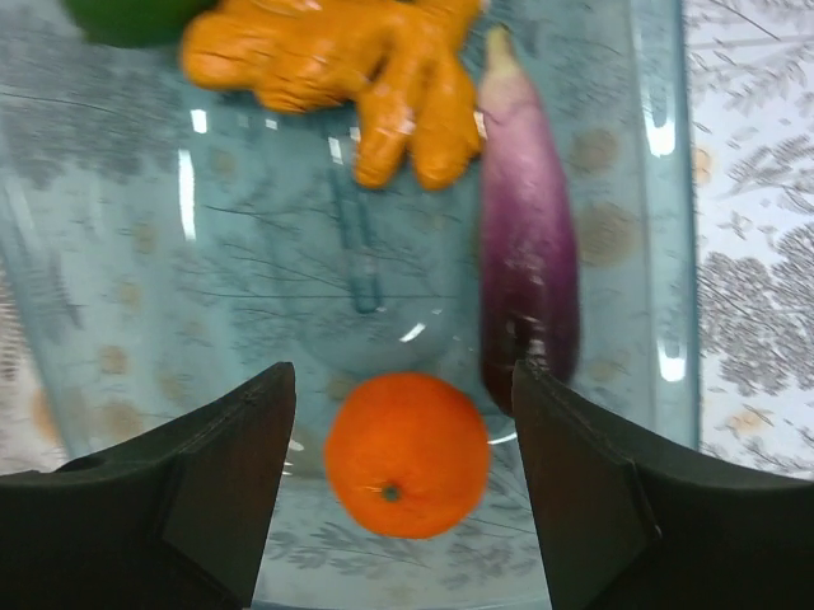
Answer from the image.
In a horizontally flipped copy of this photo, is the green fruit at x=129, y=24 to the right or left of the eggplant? Right.
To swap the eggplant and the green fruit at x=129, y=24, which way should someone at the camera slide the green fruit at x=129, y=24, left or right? Right.
